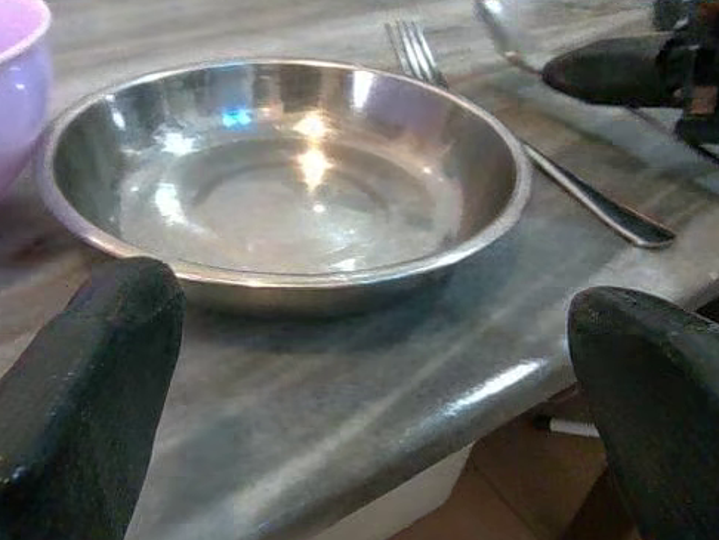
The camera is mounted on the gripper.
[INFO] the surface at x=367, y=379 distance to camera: 6.3 inches
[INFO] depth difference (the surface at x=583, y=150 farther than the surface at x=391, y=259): 3.2 inches
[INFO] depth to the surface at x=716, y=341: 3.0 inches
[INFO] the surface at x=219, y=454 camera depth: 5.4 inches
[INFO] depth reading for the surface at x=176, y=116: 9.0 inches
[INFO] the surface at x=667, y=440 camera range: 3.0 inches
